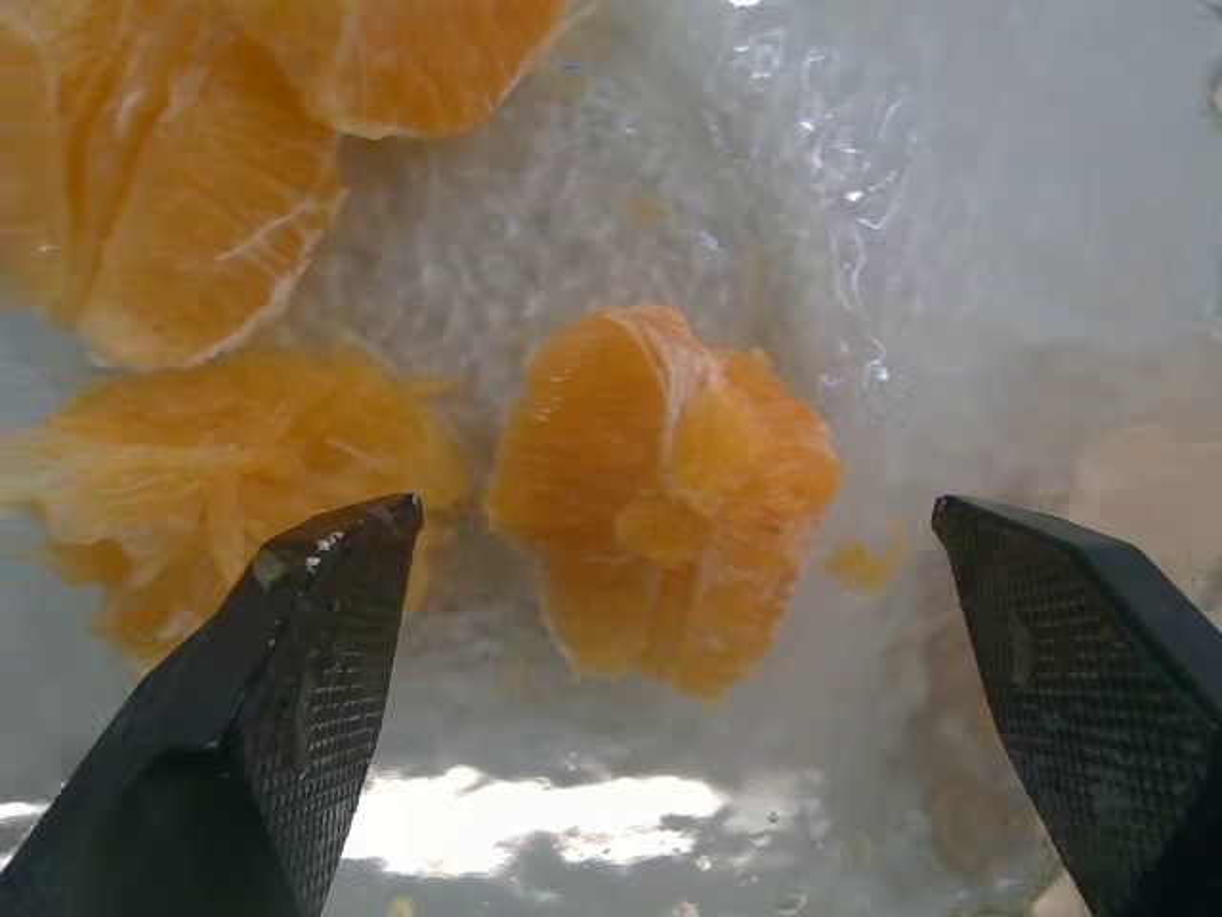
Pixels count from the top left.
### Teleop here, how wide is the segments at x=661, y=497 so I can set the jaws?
4.4 cm.

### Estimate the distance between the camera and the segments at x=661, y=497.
9.7 cm.

